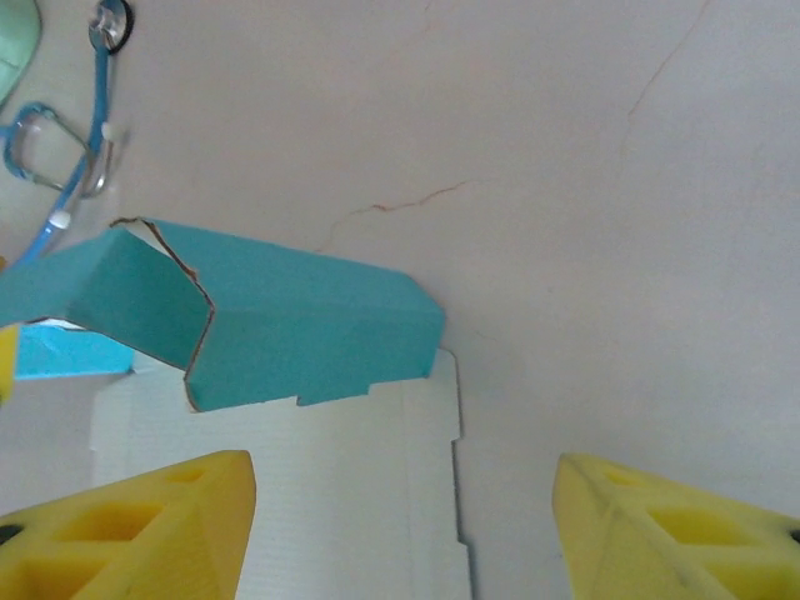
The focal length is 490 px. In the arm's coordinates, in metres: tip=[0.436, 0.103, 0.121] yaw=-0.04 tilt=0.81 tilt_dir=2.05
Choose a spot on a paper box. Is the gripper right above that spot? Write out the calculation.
Paper box: pixel (263, 321)
Going straight down, the gripper lands at: (532, 442)
Error right in the image: about -0.036 m
Error up in the image: about 0.033 m
Image right, in the arm's axes = (cos(yaw), sin(yaw)) = (cos(-0.04), sin(-0.04)) = (0.999, -0.040)
Image up, in the arm's axes = (-sin(yaw), cos(yaw)) = (0.040, 0.999)
Move = error right * image right + error up * image up = -0.036 * (0.999, -0.040) + 0.033 * (0.040, 0.999) = (-0.035, 0.034) m
Goal = tip + move = (0.436, 0.103) + (-0.035, 0.034) = (0.401, 0.137) m
Length of the move = sqrt((-0.035)^2 + 0.034^2) = 0.049 m
Lined up (within 0.02 m)? 0.049 >= 0.02, so no
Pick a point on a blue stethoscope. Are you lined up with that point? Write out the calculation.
Blue stethoscope: pixel (113, 18)
Going straight down, the gripper lands at: (532, 442)
Error right in the image: about -0.308 m
Error up in the image: about 0.309 m
Image right, in the arm's axes = (cos(yaw), sin(yaw)) = (cos(-0.04), sin(-0.04)) = (0.999, -0.040)
Image up, in the arm's axes = (-sin(yaw), cos(yaw)) = (0.040, 0.999)
Move = error right * image right + error up * image up = -0.308 * (0.999, -0.040) + 0.309 * (0.040, 0.999) = (-0.295, 0.321) m
Goal = tip + move = (0.436, 0.103) + (-0.295, 0.321) = (0.141, 0.424) m
Length of the move = sqrt((-0.295)^2 + 0.321^2) = 0.436 m
Lined up (within 0.02 m)? 0.436 >= 0.02, so no
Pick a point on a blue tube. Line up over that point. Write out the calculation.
Blue tube: pixel (45, 234)
Going straight down, the gripper lands at: (532, 442)
Error right in the image: about -0.357 m
Error up in the image: about 0.139 m
Image right, in the arm's axes = (cos(yaw), sin(yaw)) = (cos(-0.04), sin(-0.04)) = (0.999, -0.040)
Image up, in the arm's axes = (-sin(yaw), cos(yaw)) = (0.040, 0.999)
Move = error right * image right + error up * image up = -0.357 * (0.999, -0.040) + 0.139 * (0.040, 0.999) = (-0.351, 0.153) m
Goal = tip + move = (0.436, 0.103) + (-0.351, 0.153) = (0.085, 0.256) m
Length of the move = sqrt((-0.351)^2 + 0.153^2) = 0.383 m
Lined up before the move (within 0.02 m)? 0.383 >= 0.02, so no
